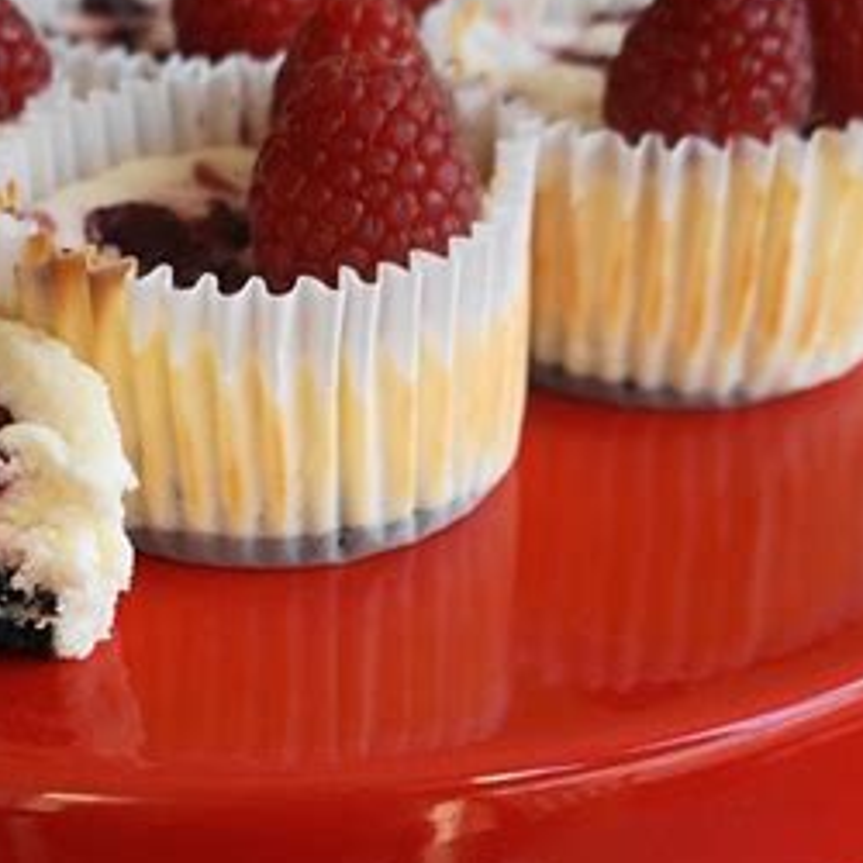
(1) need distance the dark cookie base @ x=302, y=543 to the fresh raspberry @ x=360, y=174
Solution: 1.7 inches
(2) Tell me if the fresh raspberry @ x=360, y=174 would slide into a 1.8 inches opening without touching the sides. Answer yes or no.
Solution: yes
